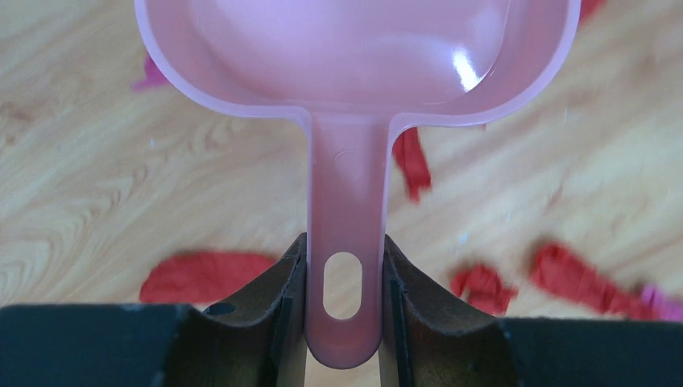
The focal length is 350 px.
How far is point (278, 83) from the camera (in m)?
0.135
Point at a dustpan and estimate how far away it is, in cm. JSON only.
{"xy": [366, 68], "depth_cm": 13.2}
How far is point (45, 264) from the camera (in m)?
0.273
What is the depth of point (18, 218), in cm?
26.4
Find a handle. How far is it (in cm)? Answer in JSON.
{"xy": [349, 152], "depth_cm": 11.1}
